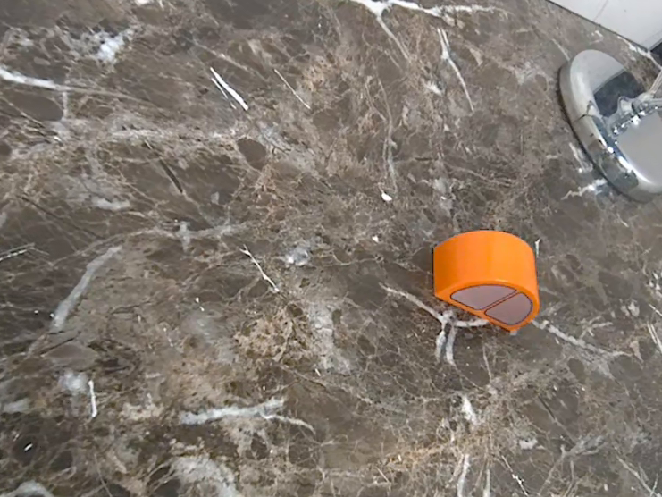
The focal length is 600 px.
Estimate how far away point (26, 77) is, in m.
0.246
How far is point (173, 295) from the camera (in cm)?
24.7
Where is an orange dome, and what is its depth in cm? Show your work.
Position in the image: (487, 280)
Opposite edges: (434, 281), (537, 281)
Size in pixels = 537 − 434 = 103 px
True size ≈ 5.7 cm
Depth = focal length × true size ÷ size in pixels = 600 × 5.7 ÷ 103 = 33.2 cm
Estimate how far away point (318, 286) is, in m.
0.294
